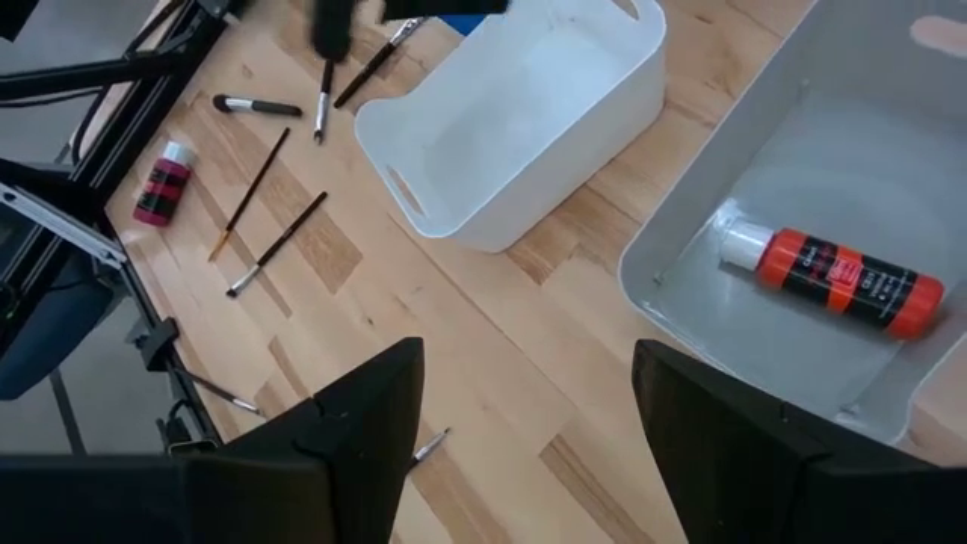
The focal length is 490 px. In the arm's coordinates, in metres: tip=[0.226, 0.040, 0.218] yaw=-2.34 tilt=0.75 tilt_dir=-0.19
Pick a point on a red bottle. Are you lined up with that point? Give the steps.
Red bottle: pixel (865, 287)
Going straight down, the gripper lands at: (666, 386)
Error right in the image ≈ 0.105 m
Error up in the image ≈ 0.047 m
Image right, in the arm's axes = (cos(yaw), sin(yaw)) = (cos(-2.34), sin(-2.34)) = (-0.696, -0.718)
Image up, in the arm's axes = (-sin(yaw), cos(yaw)) = (0.718, -0.696)
Move = error right × image right + error up × image up = 0.105 × (-0.696, -0.718) + 0.047 × (0.718, -0.696) = (-0.039, -0.108) m
Goal = tip + move = (0.226, 0.040) + (-0.039, -0.108) = (0.187, -0.068) m
Length of the move = √((-0.039)² + (-0.108)²) = 0.115 m
Lined up (within 0.02 m)? 0.115 ≥ 0.02, so no
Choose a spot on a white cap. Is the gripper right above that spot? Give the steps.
White cap: pixel (747, 236)
Going straight down, the gripper lands at: (666, 386)
Error right in the image ≈ 0.055 m
Error up in the image ≈ 0.084 m
Image right, in the arm's axes = (cos(yaw), sin(yaw)) = (cos(-2.34), sin(-2.34)) = (-0.696, -0.718)
Image up, in the arm's axes = (-sin(yaw), cos(yaw)) = (0.718, -0.696)
Move = error right × image right + error up × image up = 0.055 × (-0.696, -0.718) + 0.084 × (0.718, -0.696) = (0.022, -0.098) m
Goal = tip + move = (0.226, 0.040) + (0.022, -0.098) = (0.248, -0.058) m
Length of the move = √(0.022² + (-0.098)²) = 0.100 m
Lined up (within 0.02 m)? 0.100 ≥ 0.02, so no
